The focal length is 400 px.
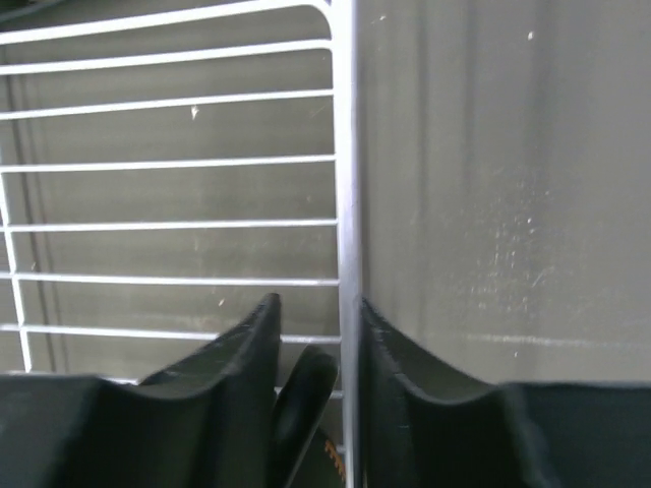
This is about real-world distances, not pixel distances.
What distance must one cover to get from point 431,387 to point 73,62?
25.5 cm

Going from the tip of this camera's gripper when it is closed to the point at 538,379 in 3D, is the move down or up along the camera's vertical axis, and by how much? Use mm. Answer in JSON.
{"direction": "down", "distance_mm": 48}

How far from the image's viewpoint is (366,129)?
19.8 cm

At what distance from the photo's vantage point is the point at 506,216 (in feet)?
0.632

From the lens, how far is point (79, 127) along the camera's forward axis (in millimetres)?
229

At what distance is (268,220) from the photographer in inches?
8.53

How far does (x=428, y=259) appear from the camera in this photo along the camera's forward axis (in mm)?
204

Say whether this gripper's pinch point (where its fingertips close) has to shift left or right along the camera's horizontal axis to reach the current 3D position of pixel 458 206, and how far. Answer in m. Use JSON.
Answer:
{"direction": "right", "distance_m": 0.069}

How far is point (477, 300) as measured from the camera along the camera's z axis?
202 millimetres

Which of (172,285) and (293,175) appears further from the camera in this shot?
(172,285)

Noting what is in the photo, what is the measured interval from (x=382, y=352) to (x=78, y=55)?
23.9 cm

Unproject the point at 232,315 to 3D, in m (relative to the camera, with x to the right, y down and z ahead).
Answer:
(-0.054, 0.040, 0.231)

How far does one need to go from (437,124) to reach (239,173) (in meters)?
0.105

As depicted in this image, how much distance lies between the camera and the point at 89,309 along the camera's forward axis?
0.250 m

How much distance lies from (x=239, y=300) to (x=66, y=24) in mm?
180

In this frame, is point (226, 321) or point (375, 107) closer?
point (375, 107)

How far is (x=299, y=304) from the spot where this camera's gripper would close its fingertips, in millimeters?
74

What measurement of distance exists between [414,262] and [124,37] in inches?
7.77

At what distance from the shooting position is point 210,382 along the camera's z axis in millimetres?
69

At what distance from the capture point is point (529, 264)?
0.638ft

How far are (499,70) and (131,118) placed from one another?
0.635 feet

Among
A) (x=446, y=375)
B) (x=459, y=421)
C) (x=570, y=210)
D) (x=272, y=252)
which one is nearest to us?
(x=459, y=421)

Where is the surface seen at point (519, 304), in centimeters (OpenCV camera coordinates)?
(9.7, 2.9, 19.9)

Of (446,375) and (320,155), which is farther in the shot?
(320,155)

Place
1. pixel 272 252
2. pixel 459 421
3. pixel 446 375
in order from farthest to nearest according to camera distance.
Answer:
1. pixel 272 252
2. pixel 446 375
3. pixel 459 421

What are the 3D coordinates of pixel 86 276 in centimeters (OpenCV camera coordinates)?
(-14.8, 1.8, 24.5)

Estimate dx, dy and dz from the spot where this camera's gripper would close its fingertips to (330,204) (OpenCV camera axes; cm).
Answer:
(0.6, -4.2, 6.0)
